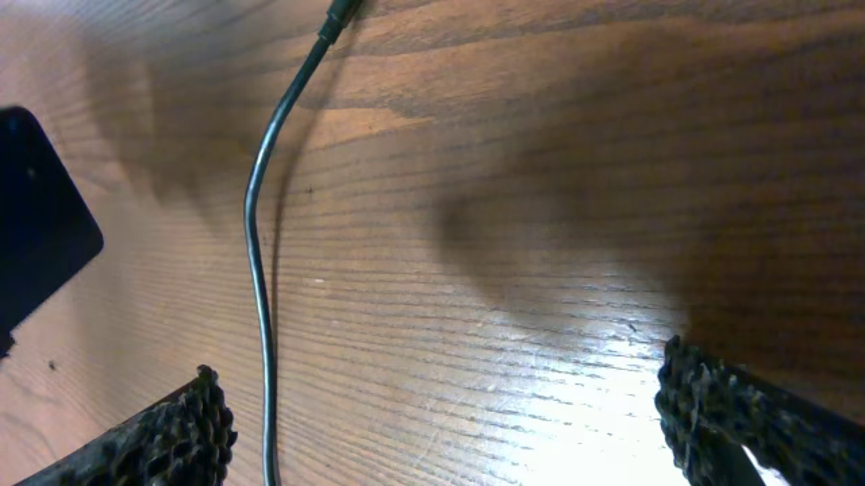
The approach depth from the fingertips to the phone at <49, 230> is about 10.6 cm.
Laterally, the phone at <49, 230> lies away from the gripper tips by 17.1 cm to the left.
